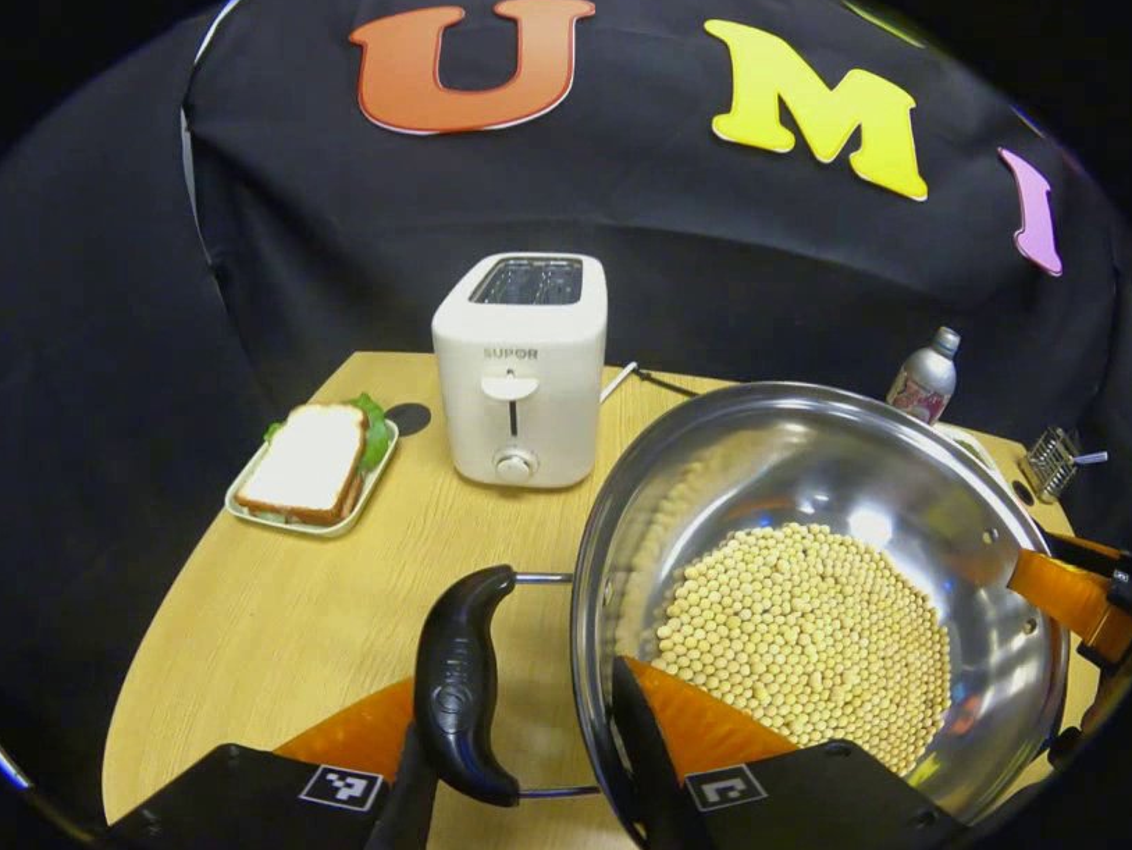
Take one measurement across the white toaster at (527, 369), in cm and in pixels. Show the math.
Actual size ≈ 10.9 cm
Edges: (438, 366), (602, 372)
Size in the image = √((602 - 438)² + (372 - 366)²) = 164 px
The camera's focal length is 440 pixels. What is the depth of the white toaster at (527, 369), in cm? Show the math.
Depth = focal length × actual size / size in the image = 440 × 10.9 / 164 = 29.2 cm
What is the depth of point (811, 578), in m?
0.21
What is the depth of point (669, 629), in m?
0.19
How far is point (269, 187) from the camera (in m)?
0.39
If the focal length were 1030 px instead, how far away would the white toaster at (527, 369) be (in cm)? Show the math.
Depth = focal length × actual size / size in the image = 1030 × 10.9 / 164 = 68.5 cm
